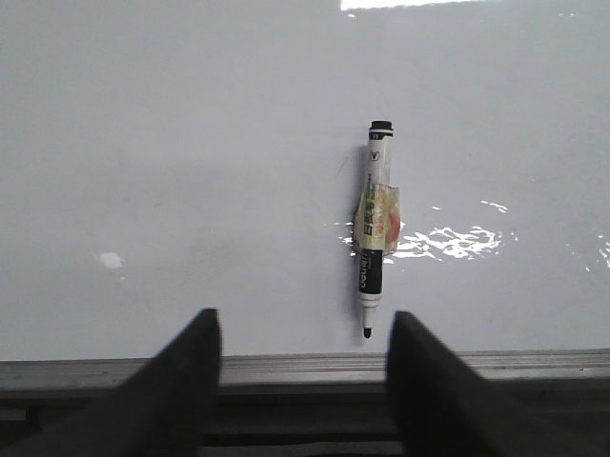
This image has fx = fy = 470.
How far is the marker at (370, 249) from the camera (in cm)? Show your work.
Actual size ≈ 13.6 cm
Endpoints: (364, 336), (380, 120)
Apparent size = sqrt((380 - 364)^2 + (336 - 120)^2) = 217 px
Distance = focal length * actual size / apparent size = 470 * 13.6 / 217 = 29.5 cm
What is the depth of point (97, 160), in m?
0.315
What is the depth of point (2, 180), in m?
0.314
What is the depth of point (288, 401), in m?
0.316
